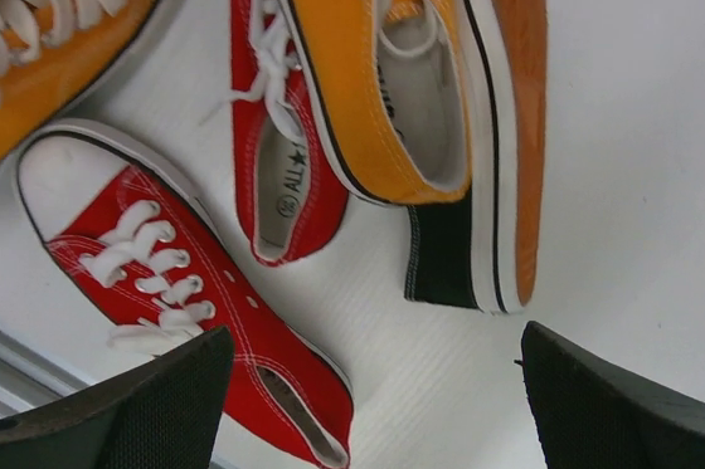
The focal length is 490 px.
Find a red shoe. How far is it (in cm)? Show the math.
Position in the image: (117, 216)
Edges: (43, 130), (306, 460)
Size in the image = √((306 − 43)² + (460 − 130)²) = 422 px
Actual size ≈ 23.0 cm
Distance = focal length × actual size / size in the image = 490 × 23.0 / 422 = 26.7 cm
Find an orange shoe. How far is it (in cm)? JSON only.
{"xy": [50, 30], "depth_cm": 22.6}
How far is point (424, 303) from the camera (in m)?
0.33
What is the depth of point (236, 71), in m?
0.24
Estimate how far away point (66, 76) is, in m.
0.25
